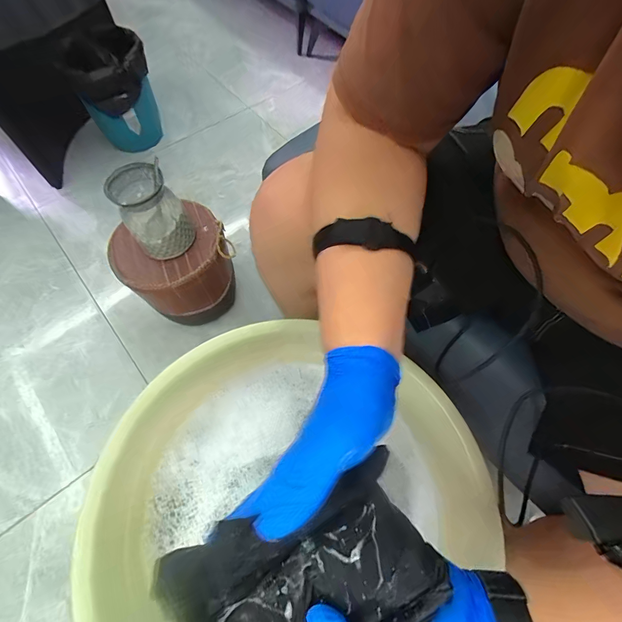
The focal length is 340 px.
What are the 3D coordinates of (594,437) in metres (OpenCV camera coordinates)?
(0.312, 0.139, 0.377)

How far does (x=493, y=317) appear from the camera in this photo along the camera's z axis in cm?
46.3

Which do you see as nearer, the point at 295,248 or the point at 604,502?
the point at 604,502

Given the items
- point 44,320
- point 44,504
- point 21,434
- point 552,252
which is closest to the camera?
point 552,252

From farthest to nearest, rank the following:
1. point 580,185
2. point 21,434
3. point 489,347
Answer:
point 21,434
point 489,347
point 580,185

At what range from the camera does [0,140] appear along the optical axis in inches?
61.13

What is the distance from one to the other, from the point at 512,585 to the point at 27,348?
121.3 centimetres

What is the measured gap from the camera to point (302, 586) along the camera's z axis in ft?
0.703

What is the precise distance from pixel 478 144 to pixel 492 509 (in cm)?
41.3

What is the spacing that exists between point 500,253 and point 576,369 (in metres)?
0.164

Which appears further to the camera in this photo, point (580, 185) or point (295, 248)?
point (295, 248)

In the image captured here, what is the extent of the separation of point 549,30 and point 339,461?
0.930 feet

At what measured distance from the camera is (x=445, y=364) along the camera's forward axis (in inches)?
19.13

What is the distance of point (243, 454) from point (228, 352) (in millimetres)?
135

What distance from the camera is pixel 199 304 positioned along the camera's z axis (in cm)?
89.9

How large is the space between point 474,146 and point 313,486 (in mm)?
407

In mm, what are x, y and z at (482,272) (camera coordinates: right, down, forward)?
(230, -51, 460)

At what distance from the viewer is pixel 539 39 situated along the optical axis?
0.662 ft

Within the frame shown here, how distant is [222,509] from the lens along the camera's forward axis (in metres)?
0.420

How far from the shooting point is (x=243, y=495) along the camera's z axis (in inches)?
16.81

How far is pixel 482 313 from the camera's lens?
0.470 meters

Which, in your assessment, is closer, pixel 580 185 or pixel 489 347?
pixel 580 185

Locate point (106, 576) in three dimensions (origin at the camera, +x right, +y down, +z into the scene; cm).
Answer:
(-23.5, 30.6, 39.6)
